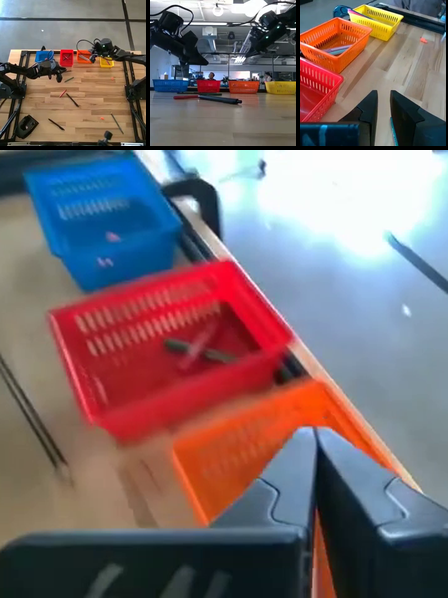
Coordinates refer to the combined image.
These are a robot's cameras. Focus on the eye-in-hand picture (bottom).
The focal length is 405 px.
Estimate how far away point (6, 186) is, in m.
0.47
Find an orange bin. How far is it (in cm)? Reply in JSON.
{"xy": [247, 449], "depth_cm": 27.8}
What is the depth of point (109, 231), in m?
0.44
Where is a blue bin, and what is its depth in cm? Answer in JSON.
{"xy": [105, 212], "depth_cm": 45.7}
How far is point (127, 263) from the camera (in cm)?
38.0
